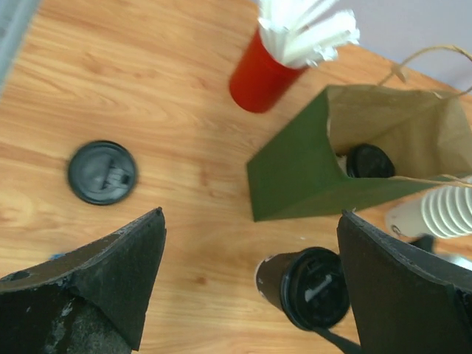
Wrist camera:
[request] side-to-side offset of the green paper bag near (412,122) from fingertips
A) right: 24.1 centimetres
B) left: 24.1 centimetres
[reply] A
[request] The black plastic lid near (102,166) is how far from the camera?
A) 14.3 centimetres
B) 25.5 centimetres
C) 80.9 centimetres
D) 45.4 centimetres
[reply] D
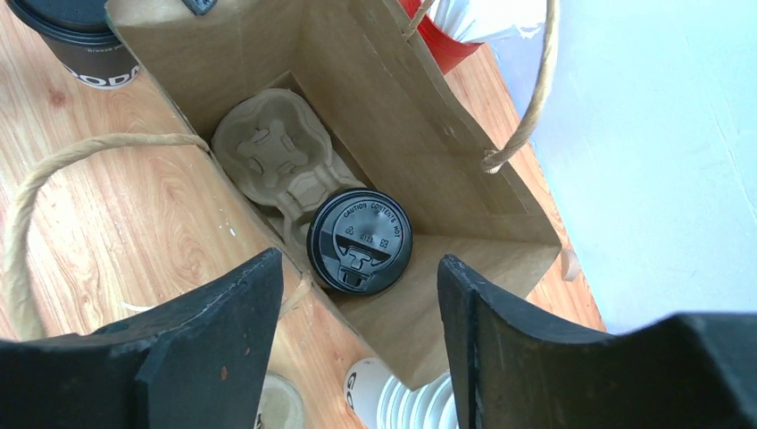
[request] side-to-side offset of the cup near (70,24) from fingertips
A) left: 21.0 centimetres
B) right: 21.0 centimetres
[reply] A
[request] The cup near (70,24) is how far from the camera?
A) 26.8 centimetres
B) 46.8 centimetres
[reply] A
